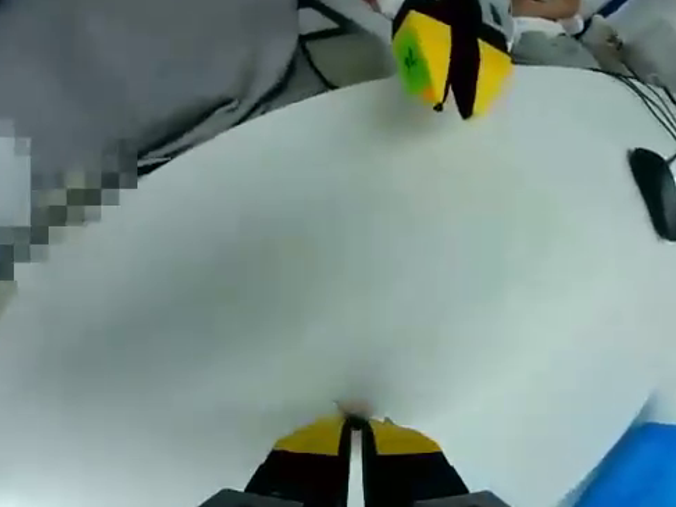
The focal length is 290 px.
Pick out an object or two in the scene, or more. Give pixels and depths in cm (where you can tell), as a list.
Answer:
- mouse (661,193)
- resistor (351,413): 11.5 cm
- table (251,281): 13.1 cm
- blue bin (636,492)

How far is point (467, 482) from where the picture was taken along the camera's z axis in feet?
0.34

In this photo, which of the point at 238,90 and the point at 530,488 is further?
the point at 238,90

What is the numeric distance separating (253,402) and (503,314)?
127mm

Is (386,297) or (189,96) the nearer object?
(386,297)

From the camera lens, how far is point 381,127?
0.16 meters

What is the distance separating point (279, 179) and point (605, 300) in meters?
0.21

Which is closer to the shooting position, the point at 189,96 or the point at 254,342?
the point at 254,342

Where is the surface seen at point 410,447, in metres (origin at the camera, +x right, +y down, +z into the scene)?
(0.022, 0.061, 0.076)

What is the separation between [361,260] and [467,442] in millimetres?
104

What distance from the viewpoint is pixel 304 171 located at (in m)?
0.15

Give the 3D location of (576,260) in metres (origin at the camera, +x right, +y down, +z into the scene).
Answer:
(0.147, 0.000, 0.138)

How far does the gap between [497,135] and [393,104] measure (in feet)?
0.23

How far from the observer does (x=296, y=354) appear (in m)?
0.12

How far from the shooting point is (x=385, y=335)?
0.12 m

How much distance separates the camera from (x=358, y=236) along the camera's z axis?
13.7cm

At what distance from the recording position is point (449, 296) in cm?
13.0

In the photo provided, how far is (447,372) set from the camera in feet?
0.39
